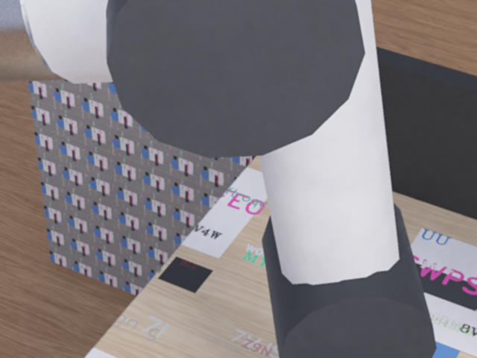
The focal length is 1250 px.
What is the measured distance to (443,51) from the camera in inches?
104.68

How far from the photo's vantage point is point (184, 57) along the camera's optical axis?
1.464 feet

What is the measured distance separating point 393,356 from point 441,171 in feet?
1.103

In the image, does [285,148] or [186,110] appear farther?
[285,148]

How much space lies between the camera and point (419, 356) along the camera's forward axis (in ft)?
2.418

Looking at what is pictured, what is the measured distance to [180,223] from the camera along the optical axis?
1925 mm

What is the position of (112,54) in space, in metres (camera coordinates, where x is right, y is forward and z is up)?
(-0.045, 0.443, 0.044)

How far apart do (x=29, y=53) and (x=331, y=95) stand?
125 mm

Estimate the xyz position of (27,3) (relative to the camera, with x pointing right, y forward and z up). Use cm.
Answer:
(-8.2, 48.5, 6.8)

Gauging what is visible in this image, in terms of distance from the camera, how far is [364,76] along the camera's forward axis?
2.079 feet

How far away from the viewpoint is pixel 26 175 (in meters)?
2.335

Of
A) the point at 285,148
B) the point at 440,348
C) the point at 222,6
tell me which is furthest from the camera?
the point at 440,348

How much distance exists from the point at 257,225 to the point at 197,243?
0.055 metres

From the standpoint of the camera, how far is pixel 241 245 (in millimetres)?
1029

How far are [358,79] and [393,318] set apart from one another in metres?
0.157

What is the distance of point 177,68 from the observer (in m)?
0.449

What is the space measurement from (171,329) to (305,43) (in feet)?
1.773

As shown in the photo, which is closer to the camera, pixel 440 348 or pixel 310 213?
pixel 310 213

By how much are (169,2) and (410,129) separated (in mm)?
625

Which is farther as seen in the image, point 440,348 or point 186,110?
point 440,348

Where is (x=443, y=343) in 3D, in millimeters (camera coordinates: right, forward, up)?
(155, 946, -124)

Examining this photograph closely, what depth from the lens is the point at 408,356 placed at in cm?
73.6

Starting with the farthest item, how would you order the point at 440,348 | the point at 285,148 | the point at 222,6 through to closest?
the point at 440,348 → the point at 285,148 → the point at 222,6
